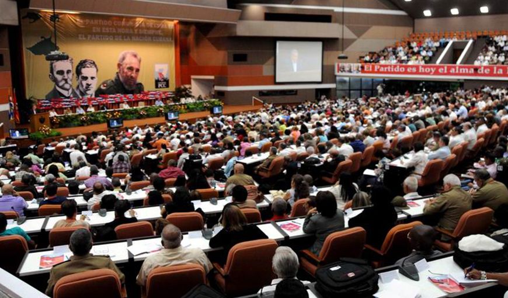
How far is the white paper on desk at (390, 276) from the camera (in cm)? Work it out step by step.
Endpoints: (379, 279), (398, 275)
True size ≈ 17.0 cm
Size in the image = √((398 - 379)² + (279 - 275)²) = 19 px
Focal length ≈ 470 px
Depth = focal length · true size / size in the image = 470 · 17.0 / 19 = 420.5 cm
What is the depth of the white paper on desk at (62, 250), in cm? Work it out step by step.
Endpoints: (53, 251), (69, 249)
True size ≈ 17.2 cm
Size in the image = √((69 - 53)² + (251 - 249)²) = 16 px
Depth = focal length · true size / size in the image = 470 · 17.2 / 16 = 505.2 cm
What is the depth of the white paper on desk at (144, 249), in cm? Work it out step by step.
Endpoints: (129, 251), (162, 247)
True size ≈ 35.4 cm
Size in the image = √((162 - 129)² + (251 - 247)²) = 33 px
Depth = focal length · true size / size in the image = 470 · 35.4 / 33 = 504.2 cm
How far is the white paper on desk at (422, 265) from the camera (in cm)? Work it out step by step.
Endpoints: (416, 268), (428, 262)
True size ≈ 12.2 cm
Size in the image = √((428 - 416)² + (268 - 262)²) = 13 px
Depth = focal length · true size / size in the image = 470 · 12.2 / 13 = 441.1 cm
